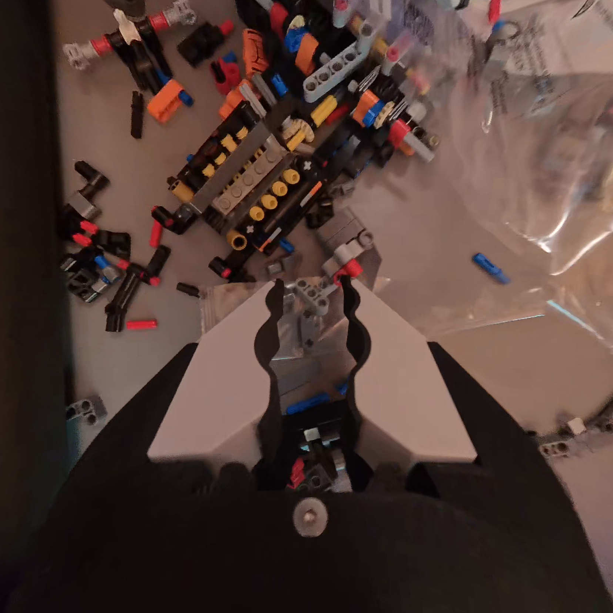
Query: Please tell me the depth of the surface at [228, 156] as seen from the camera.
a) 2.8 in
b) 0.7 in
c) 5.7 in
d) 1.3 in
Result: c
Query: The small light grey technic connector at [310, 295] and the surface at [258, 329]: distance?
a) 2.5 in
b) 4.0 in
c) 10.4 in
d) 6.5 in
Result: a
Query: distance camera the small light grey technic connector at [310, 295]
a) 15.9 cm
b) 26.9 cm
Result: a
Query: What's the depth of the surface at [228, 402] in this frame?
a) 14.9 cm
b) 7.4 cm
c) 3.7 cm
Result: b
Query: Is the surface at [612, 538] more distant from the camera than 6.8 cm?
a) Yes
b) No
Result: a
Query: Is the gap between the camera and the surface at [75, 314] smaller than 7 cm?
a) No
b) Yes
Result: a
